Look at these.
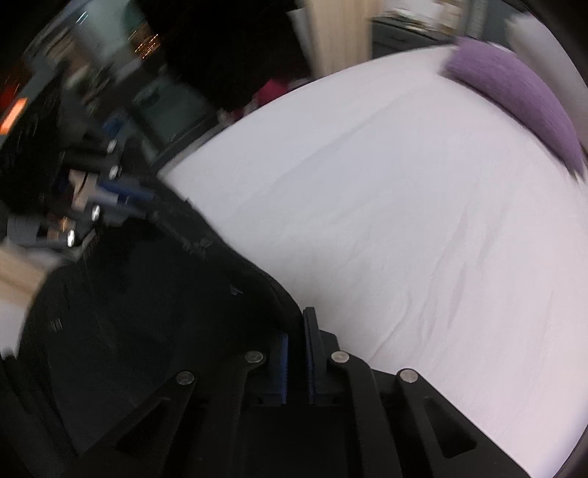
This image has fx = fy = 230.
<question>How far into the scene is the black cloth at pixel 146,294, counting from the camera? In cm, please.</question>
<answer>18.8cm</answer>
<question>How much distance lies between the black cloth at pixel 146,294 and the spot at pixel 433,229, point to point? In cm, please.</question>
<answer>27.9cm</answer>
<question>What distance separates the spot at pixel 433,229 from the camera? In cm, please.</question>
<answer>17.7cm</answer>
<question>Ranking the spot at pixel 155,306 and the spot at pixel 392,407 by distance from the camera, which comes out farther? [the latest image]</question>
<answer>the spot at pixel 155,306</answer>
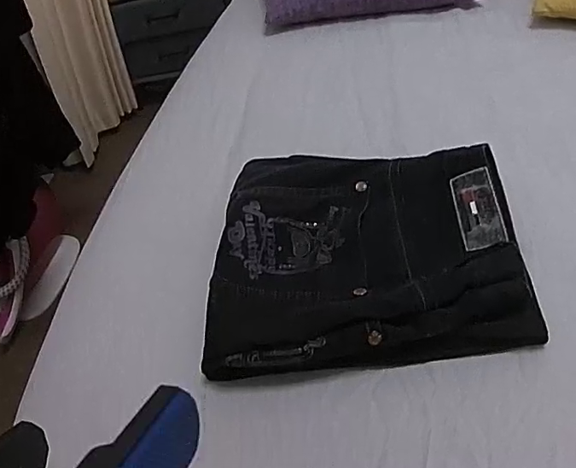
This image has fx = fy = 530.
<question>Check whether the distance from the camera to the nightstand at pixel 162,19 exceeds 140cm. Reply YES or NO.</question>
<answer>YES</answer>
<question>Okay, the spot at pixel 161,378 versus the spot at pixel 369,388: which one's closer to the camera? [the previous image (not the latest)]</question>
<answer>the spot at pixel 369,388</answer>
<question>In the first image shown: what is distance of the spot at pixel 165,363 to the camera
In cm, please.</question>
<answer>17.0cm</answer>
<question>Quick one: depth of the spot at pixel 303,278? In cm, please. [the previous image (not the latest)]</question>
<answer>18.9cm</answer>
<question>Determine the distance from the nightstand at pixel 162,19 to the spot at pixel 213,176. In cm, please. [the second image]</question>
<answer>149.4cm</answer>
